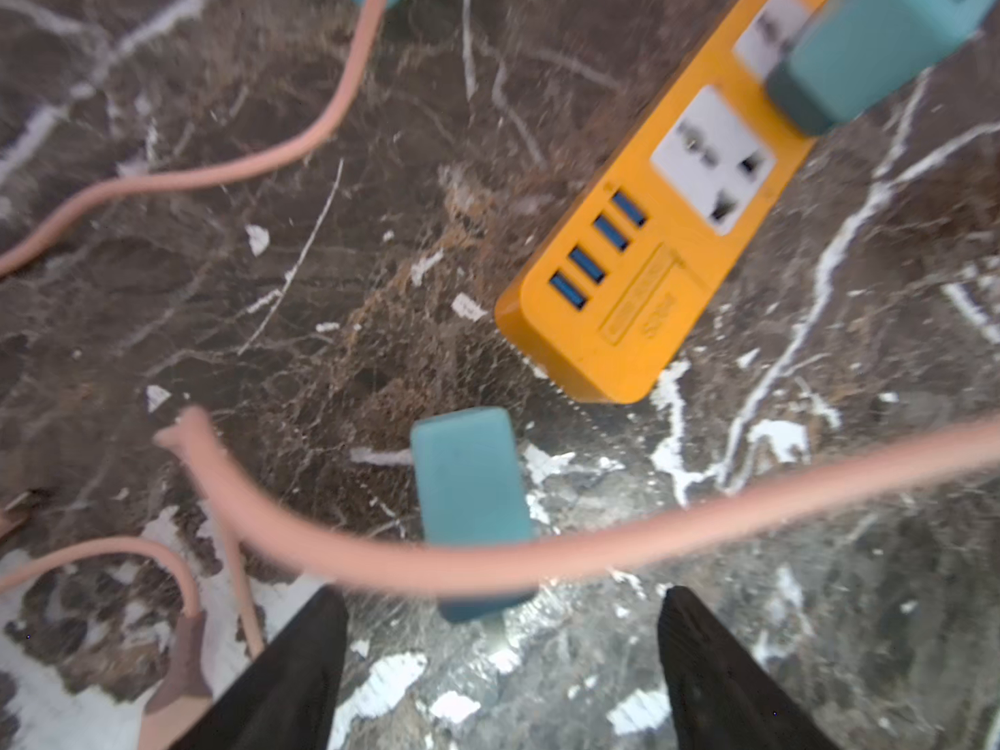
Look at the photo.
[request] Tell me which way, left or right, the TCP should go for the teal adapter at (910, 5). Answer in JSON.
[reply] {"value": "right"}
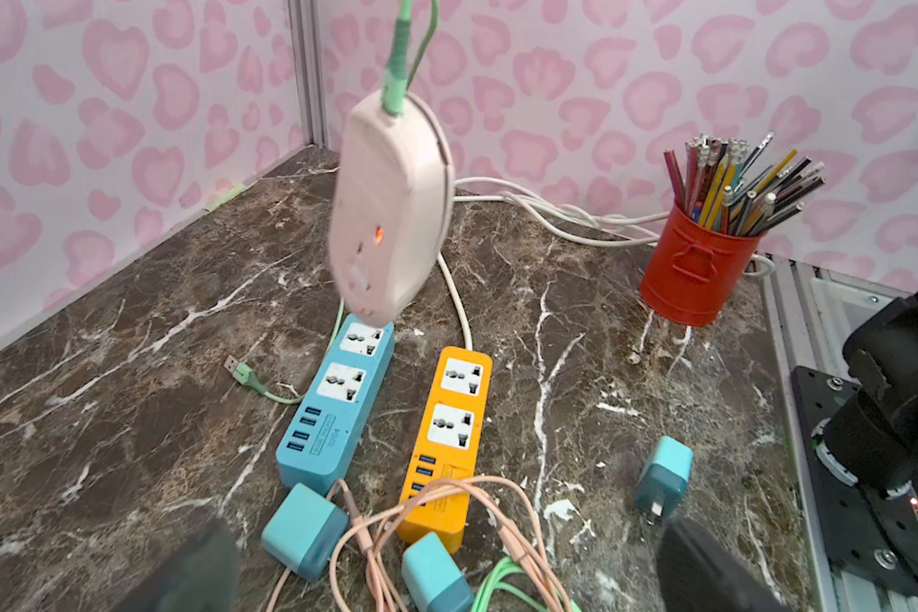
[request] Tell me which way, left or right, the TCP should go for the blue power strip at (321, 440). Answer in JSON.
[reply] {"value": "left"}
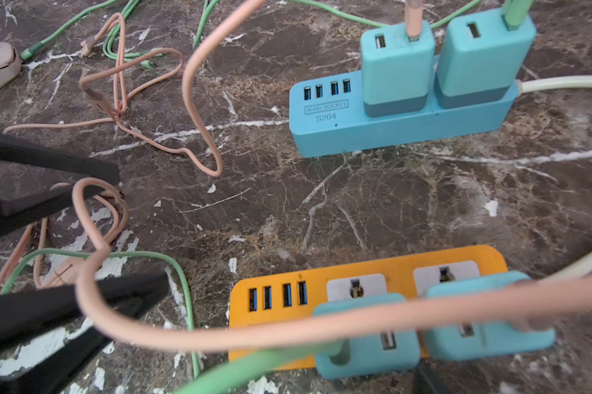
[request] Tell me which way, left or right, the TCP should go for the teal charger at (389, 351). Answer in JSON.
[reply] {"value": "right"}
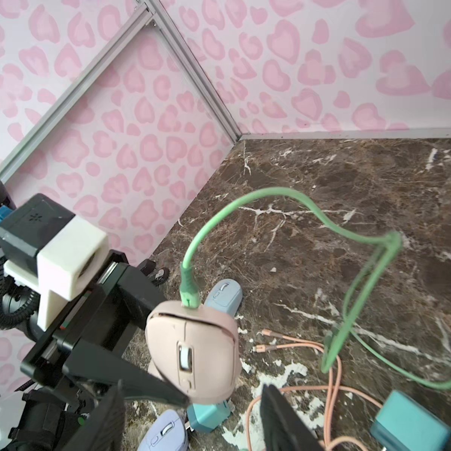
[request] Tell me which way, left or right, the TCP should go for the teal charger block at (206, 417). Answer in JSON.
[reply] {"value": "right"}
